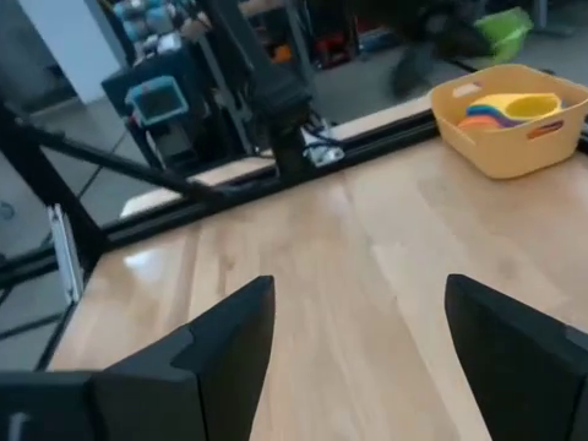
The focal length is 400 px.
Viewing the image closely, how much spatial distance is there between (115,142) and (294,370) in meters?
3.420

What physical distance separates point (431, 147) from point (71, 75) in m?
4.982

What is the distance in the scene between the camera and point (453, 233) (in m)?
0.443

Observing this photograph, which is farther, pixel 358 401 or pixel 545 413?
pixel 358 401

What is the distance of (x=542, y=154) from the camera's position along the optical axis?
1.508ft

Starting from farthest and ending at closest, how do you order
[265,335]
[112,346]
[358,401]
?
[112,346] → [358,401] → [265,335]

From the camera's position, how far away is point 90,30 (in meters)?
4.334

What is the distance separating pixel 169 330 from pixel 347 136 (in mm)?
449

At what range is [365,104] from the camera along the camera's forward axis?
300.5cm

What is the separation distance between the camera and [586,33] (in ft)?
9.493

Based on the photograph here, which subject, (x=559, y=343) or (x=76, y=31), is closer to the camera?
(x=559, y=343)

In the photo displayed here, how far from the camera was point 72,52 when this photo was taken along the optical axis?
443.6 centimetres

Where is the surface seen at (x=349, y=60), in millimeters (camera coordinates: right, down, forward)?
(591, -1672, 4127)

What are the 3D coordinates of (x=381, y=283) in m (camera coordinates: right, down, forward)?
(0.094, 0.068, 0.419)

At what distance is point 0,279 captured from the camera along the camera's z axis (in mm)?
703

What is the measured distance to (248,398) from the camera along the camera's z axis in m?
0.082

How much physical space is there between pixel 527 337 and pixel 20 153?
67.6 cm

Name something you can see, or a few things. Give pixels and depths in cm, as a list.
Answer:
- yellow basket (515, 123): 46.6 cm
